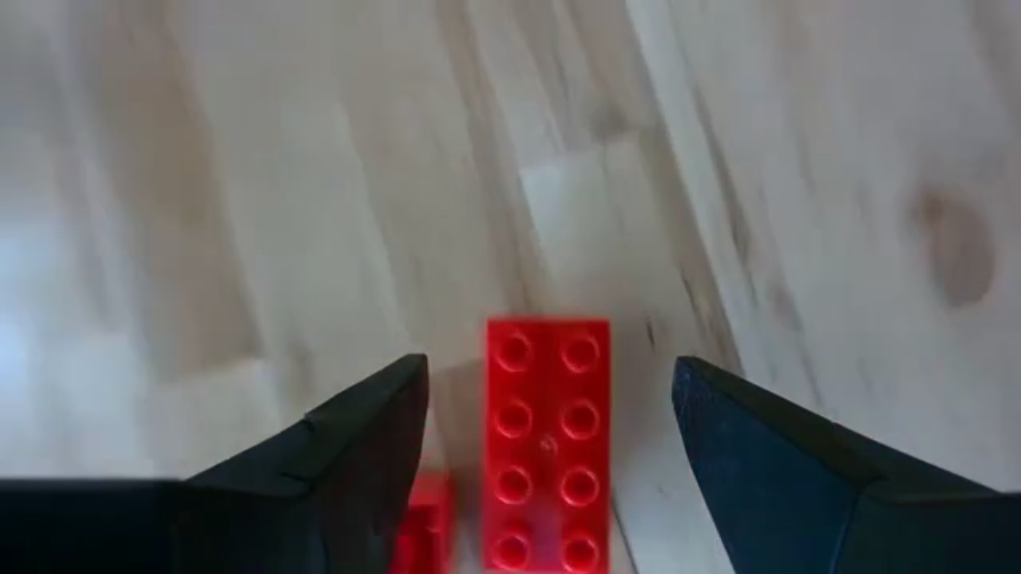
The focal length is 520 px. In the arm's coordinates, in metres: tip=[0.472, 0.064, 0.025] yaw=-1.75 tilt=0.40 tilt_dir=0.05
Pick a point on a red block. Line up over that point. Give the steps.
Red block: at (547, 353)
Going straight down, the gripper lands at: (562, 374)
Gap right in the image ≈ -0.004 m
Gap up in the image ≈ 0.005 m
Image right, in the arm's axes = (cos(yaw), sin(yaw)) = (cos(-1.75), sin(-1.75)) = (-0.178, -0.984)
Image up, in the arm's axes = (-sin(yaw), cos(yaw)) = (0.984, -0.178)
Move = gap right * image right + gap up * image up = -0.004 * (-0.178, -0.984) + 0.005 * (0.984, -0.178) = (0.006, 0.003) m
Target = tip + move = (0.472, 0.064) + (0.006, 0.003) = (0.478, 0.067) m
Distance to move = sqrt(0.006^2 + 0.003^2) = 0.007 m
Lined up to begin with (within 0.02 m)? 0.007 < 0.02, so yes
